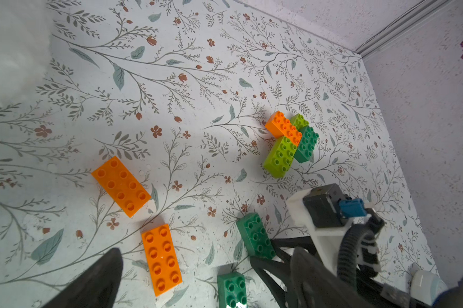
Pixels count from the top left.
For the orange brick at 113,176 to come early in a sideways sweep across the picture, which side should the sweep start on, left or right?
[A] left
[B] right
A
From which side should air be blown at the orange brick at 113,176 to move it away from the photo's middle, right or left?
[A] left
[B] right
B
